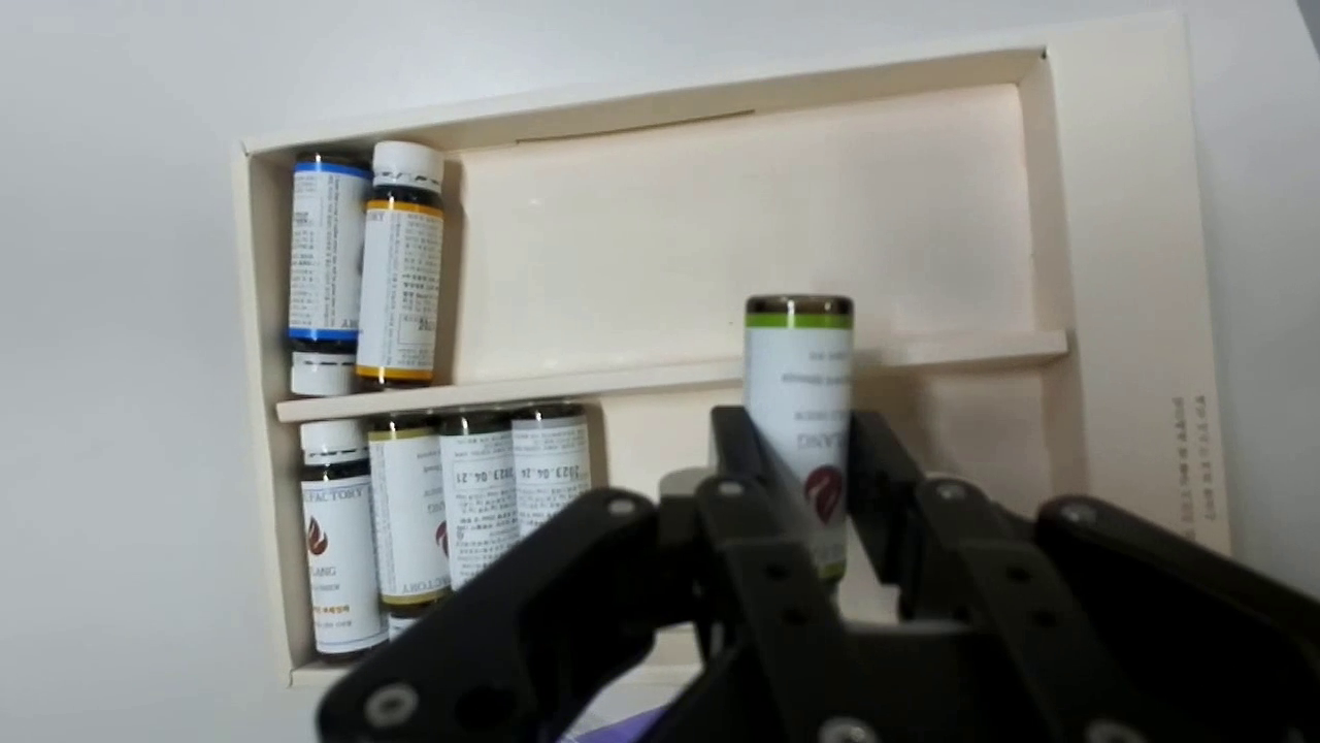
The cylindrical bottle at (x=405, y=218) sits 23.8cm from the camera.
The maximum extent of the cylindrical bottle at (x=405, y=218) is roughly 7.8cm.
